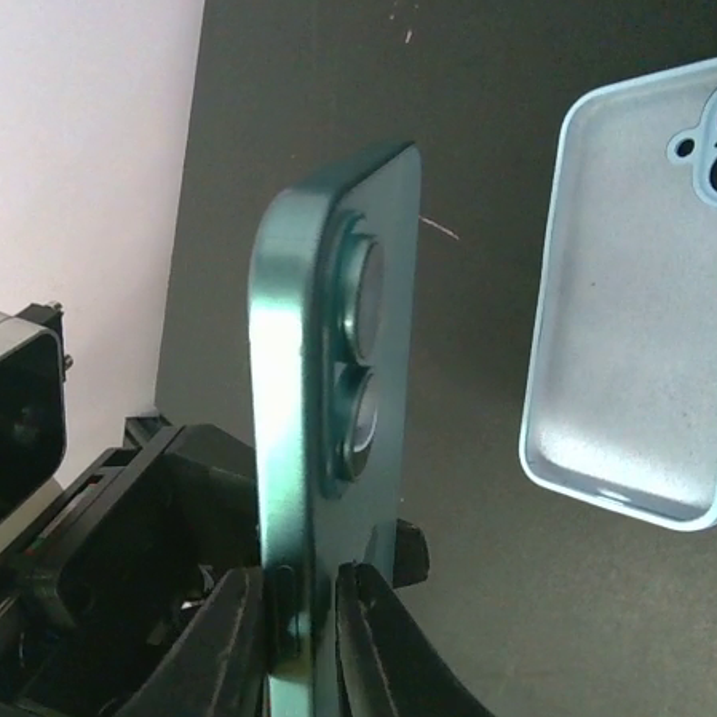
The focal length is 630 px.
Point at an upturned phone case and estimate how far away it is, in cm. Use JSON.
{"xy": [650, 297], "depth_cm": 22.2}
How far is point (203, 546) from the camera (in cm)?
20.0
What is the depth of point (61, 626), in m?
0.158
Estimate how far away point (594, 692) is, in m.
0.239
